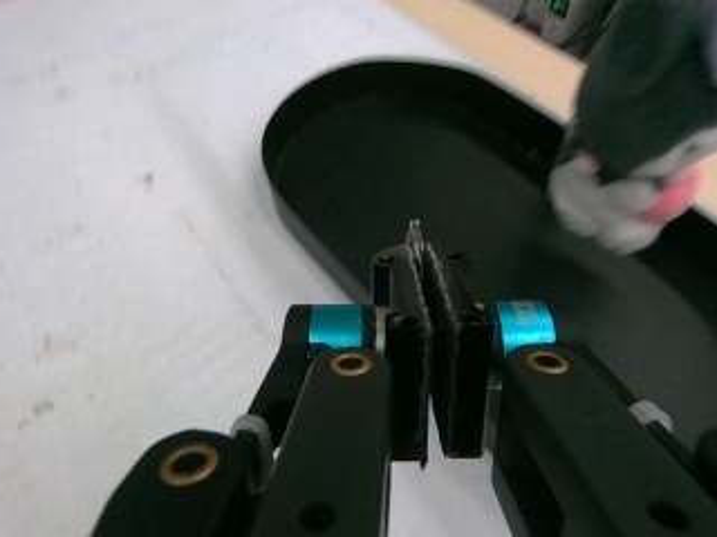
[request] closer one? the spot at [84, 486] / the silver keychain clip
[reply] silver keychain clip not visible
[request] The hanging plush keychain vs the spot at [462, 361]: is the first one nearer the camera?
[reply] no
